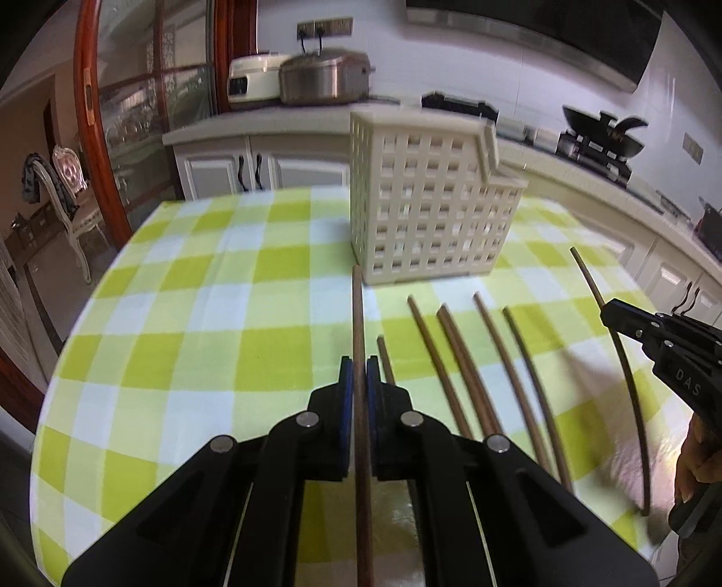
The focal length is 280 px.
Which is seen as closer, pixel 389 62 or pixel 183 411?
pixel 183 411

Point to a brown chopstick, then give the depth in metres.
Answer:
[359, 316], 0.151 metres

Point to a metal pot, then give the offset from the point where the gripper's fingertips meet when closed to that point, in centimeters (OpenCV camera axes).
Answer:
(325, 77), offset (-10.2, -68.7, 50.3)

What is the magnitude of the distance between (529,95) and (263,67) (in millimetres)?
991

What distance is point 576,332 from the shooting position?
0.219 m

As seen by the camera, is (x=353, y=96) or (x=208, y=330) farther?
(x=353, y=96)

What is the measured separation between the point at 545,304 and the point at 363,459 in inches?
9.76

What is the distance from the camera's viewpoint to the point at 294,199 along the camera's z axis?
388 millimetres

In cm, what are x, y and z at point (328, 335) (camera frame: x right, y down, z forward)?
(-2.4, 2.9, 21.4)

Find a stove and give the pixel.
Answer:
[594,156]

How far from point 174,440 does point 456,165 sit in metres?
0.281

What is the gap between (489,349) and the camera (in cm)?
20.7

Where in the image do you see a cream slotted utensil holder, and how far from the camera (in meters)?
(433, 199), 0.200 meters

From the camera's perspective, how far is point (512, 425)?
0.158 metres

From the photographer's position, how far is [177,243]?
1.008 feet

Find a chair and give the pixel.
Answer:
(68, 181)

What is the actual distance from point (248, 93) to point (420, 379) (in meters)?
1.067

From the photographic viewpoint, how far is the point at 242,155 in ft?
2.209

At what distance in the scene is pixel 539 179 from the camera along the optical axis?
0.460 m

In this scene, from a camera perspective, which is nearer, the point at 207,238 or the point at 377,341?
the point at 377,341

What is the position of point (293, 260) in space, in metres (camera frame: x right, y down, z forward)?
(-0.068, -0.038, 0.281)

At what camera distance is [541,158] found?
41.9 cm

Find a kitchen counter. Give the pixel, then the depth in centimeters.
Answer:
(293, 118), 54.3 centimeters
